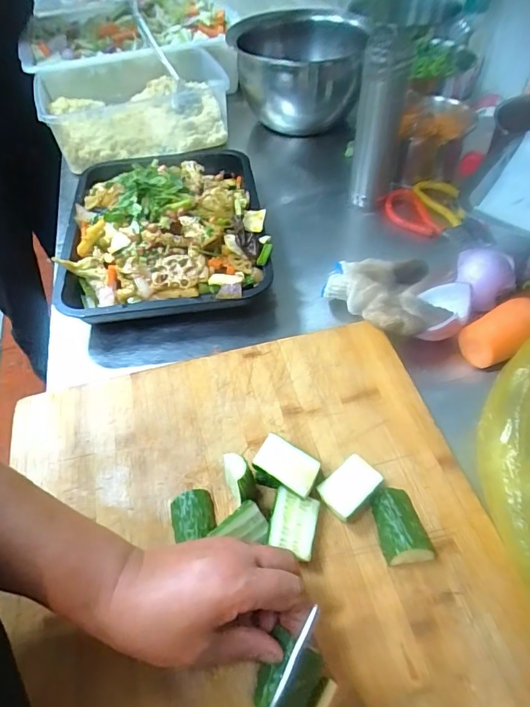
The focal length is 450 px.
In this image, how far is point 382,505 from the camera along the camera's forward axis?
0.366 metres

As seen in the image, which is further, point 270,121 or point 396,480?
point 270,121

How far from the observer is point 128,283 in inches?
22.18

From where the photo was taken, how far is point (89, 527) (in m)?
0.299

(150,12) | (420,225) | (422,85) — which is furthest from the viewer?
(150,12)

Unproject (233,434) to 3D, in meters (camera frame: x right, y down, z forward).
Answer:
(-0.030, 0.078, 0.428)

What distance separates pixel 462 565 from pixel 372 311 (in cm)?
27.5

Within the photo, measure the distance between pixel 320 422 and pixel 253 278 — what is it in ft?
0.686

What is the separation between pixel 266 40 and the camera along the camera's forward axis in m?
1.001

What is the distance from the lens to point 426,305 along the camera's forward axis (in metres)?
0.532

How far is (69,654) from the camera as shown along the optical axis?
0.317 metres

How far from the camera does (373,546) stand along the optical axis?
14.16 inches

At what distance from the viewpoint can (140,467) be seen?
1.346 feet

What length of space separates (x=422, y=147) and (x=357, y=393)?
0.469m

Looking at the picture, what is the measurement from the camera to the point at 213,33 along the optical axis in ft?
3.276

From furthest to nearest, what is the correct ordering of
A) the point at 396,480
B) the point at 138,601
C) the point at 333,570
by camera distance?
the point at 396,480 > the point at 333,570 > the point at 138,601

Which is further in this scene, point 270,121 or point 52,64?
point 52,64

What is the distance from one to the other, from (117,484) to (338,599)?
212 mm

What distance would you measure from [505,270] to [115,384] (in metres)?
0.472

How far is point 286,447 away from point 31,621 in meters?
0.235

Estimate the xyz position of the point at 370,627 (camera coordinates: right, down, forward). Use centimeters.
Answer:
(7.8, 20.3, 32.3)

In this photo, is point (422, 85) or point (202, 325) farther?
point (422, 85)

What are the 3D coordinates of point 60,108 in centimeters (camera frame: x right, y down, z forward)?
(-36.7, -43.8, 83.1)
